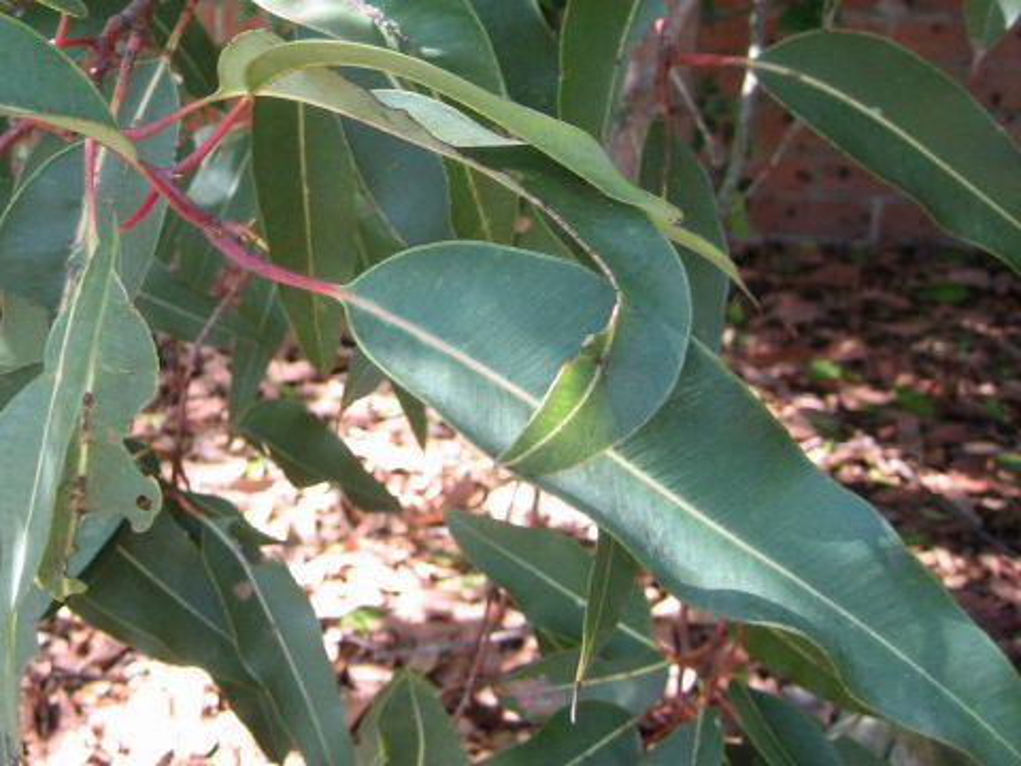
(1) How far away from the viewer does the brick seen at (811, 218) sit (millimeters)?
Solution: 3430
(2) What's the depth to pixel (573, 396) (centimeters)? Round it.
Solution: 85
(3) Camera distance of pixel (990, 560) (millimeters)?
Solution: 2201
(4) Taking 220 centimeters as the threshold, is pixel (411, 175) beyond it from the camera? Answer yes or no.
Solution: no
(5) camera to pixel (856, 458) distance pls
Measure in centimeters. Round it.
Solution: 247
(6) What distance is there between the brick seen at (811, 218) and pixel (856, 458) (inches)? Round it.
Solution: 41
